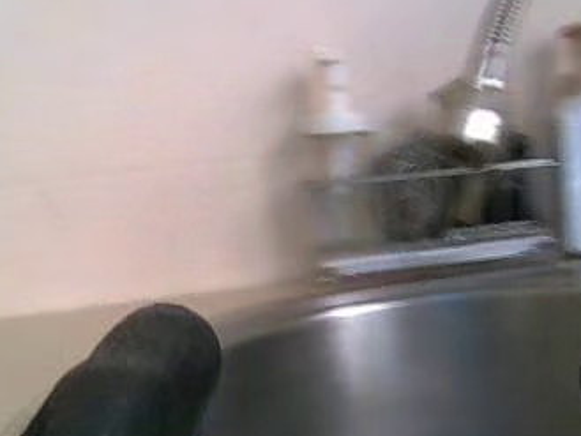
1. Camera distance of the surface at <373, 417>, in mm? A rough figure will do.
500
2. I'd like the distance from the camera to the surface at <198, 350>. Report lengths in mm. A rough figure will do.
95
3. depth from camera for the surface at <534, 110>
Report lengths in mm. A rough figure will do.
604
